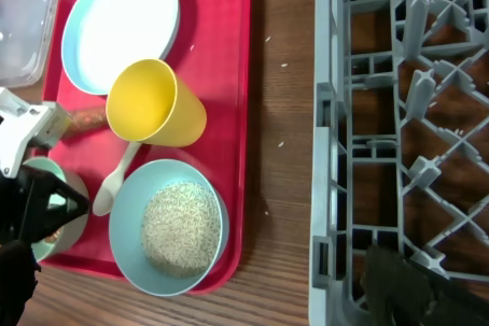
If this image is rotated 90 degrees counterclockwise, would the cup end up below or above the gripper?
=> below
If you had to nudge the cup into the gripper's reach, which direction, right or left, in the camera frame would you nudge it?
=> right
